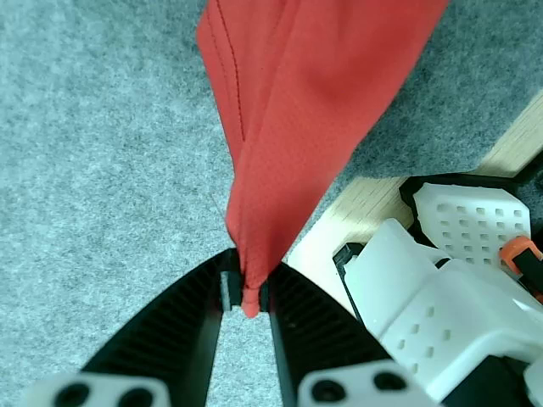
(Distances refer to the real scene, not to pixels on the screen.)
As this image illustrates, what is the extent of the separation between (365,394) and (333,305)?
0.107ft

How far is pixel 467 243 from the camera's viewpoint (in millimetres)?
199

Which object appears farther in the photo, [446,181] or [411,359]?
[446,181]

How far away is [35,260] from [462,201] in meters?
0.218

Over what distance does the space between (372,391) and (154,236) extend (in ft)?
0.489

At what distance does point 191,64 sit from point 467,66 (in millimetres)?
123

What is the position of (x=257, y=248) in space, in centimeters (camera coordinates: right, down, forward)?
(-0.1, 1.6, 12.6)

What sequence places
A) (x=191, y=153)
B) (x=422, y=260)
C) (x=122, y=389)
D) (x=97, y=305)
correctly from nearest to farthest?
(x=122, y=389), (x=422, y=260), (x=191, y=153), (x=97, y=305)

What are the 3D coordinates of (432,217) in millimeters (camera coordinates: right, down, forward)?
(86, 9, 195)

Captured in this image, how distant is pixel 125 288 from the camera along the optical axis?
8.43 inches

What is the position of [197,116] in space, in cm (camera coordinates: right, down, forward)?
(-2.9, -3.8, 17.4)

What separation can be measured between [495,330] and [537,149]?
0.131m

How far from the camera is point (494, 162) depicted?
201mm

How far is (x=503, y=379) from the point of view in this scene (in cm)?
11.3

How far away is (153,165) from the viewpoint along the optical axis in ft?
0.600

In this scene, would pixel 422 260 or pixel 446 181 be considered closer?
pixel 422 260

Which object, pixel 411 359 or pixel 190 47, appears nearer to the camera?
pixel 411 359

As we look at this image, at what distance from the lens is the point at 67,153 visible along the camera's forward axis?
17.7 centimetres

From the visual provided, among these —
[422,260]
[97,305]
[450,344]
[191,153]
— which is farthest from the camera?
[97,305]

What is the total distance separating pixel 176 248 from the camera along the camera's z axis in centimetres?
20.5

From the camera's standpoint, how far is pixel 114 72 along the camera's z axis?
0.163 m

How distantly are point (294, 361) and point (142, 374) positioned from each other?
3.2cm

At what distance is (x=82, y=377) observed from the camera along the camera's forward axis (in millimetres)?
76
